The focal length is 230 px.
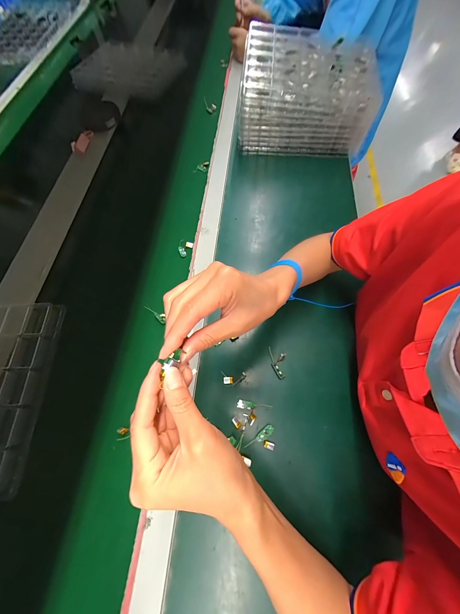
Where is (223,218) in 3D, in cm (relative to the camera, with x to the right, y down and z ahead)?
(-1.4, -19.7, 51.3)

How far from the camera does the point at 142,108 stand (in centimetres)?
74.1

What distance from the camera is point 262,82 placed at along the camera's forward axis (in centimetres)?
48.3

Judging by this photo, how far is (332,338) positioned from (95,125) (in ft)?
2.863

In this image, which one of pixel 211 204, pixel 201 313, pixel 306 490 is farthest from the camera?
pixel 211 204

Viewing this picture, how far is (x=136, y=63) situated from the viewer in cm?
76.2

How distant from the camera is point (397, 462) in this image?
0.243m

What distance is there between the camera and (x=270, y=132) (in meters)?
0.531

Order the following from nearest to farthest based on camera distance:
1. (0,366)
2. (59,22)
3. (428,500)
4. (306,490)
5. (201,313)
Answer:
(201,313) → (428,500) → (306,490) → (0,366) → (59,22)

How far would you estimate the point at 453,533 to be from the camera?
183 mm

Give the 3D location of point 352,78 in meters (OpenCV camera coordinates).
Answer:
(0.268, -0.497, 0.500)

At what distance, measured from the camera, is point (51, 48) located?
822mm

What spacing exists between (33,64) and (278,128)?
936 millimetres

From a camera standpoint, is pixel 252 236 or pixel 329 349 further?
pixel 252 236

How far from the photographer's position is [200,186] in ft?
1.954

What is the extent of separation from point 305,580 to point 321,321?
29.9cm

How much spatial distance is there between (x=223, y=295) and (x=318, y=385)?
26.7 centimetres

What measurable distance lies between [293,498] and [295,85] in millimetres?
738

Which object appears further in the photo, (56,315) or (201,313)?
(56,315)

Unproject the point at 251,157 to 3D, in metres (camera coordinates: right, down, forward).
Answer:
(0.054, -0.379, 0.584)

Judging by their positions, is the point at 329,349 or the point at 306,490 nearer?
the point at 306,490

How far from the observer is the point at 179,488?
6.08 inches

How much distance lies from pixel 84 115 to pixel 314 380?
0.977m
